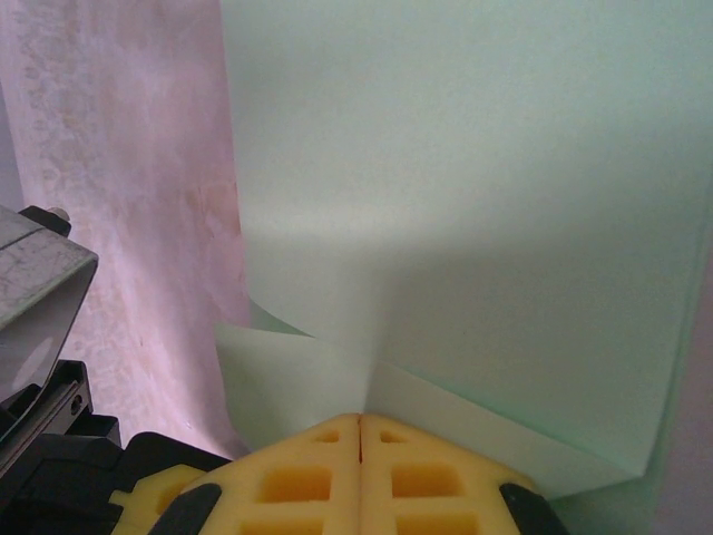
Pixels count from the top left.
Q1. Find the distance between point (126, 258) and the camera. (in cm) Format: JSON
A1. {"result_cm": 21.8}

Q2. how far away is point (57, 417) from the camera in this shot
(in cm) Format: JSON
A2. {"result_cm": 12.2}

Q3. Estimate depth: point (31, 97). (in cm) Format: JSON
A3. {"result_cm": 33.4}

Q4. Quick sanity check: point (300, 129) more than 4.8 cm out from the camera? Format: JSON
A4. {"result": true}

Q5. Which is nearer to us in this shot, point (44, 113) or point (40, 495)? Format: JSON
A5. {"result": "point (40, 495)"}

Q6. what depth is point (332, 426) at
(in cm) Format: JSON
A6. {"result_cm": 8.4}

